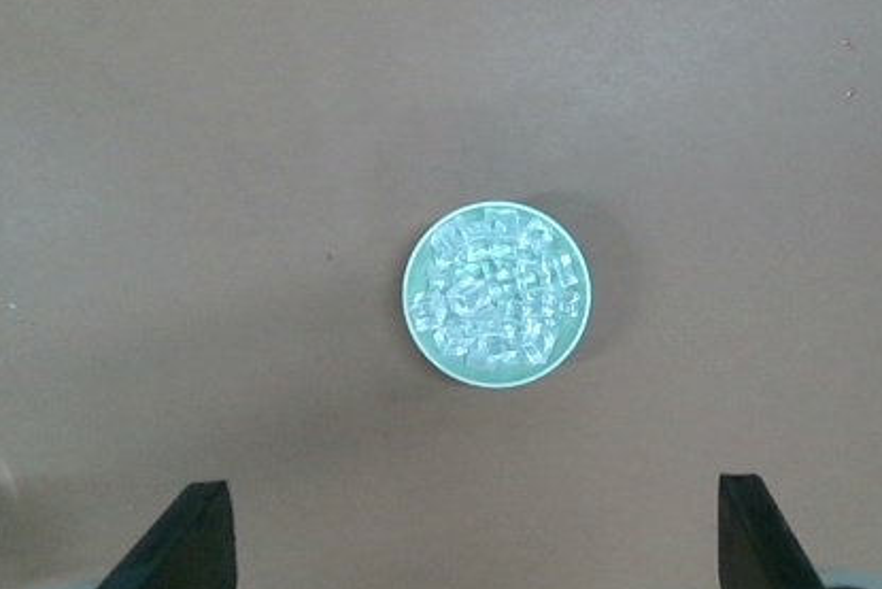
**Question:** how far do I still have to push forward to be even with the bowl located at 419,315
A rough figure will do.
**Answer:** ~43 centimetres

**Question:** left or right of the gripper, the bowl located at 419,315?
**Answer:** left

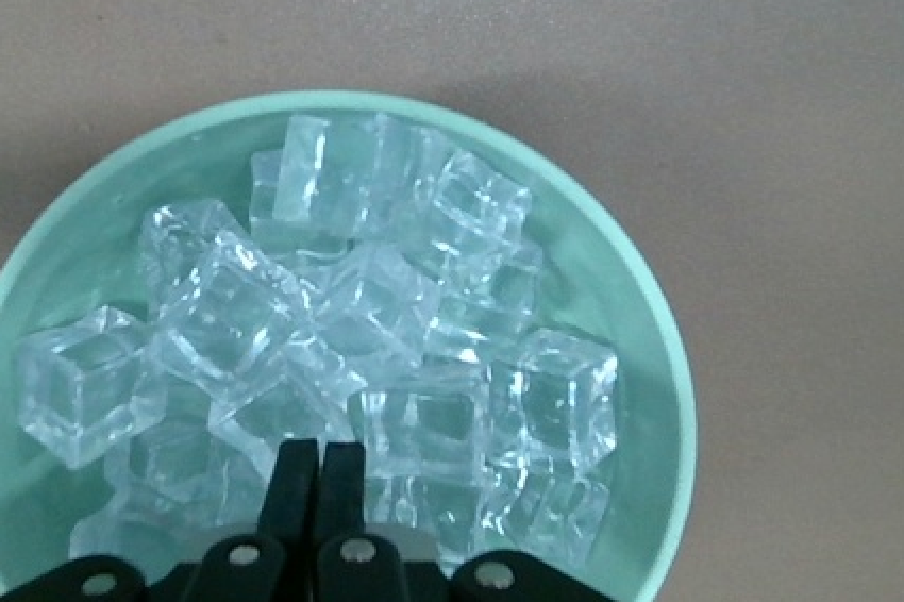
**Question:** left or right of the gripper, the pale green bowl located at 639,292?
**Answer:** right

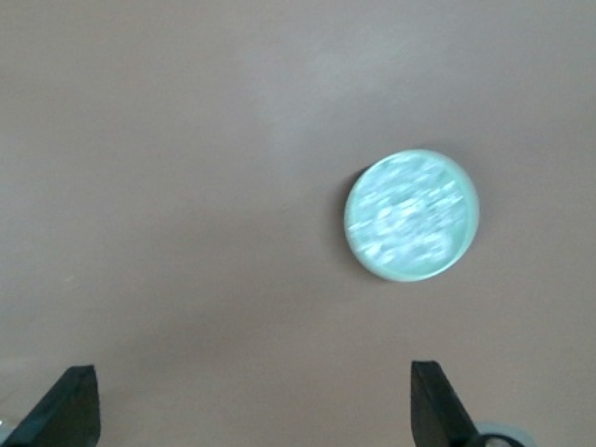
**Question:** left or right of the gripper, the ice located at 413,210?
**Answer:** right

